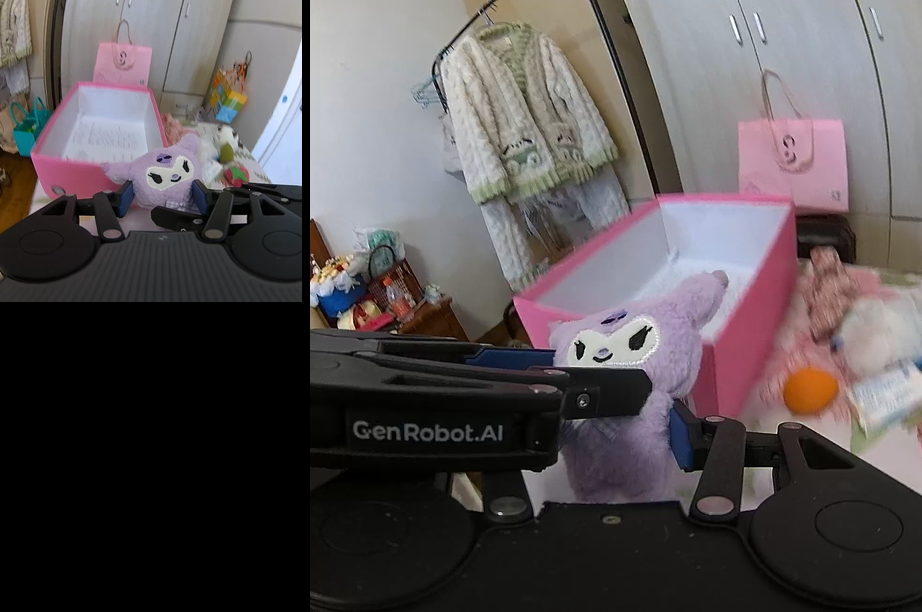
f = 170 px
Which is further off, the purple plush toy seen at [169, 172] or the open pink box seen at [73, 176]? Answer in a sentence.
The open pink box is further.
Which is further off, the point at [189, 27] or the point at [103, 98]? Answer in a sentence.
The point at [189, 27] is further.
Which is further off, the point at [190, 190] or the point at [223, 102]? Answer in a sentence.
The point at [223, 102] is further.
Which is further off, the point at [114, 19] or the point at [19, 113]? Answer in a sentence.
The point at [19, 113] is further.
How far off is the point at [209, 24] from whoever took this picture? A rough figure will do. Tell me briefly.
About 34 in.
Distance, the open pink box seen at [73, 176] to the purple plush toy seen at [169, 172]? A rough figure will do. Answer in a sentence.
I get 6 in.
